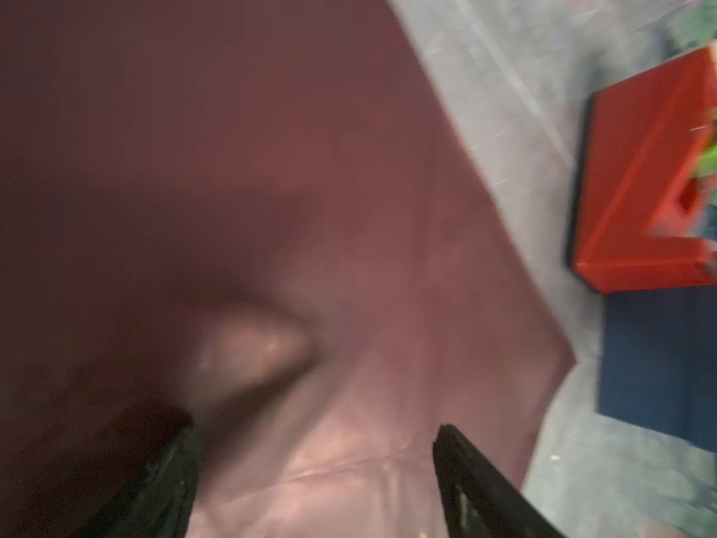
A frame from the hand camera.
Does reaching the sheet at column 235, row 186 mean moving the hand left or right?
Hmm, left.
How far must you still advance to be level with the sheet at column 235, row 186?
Something like 55mm.
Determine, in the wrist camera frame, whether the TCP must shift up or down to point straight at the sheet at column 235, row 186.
That's a move up.
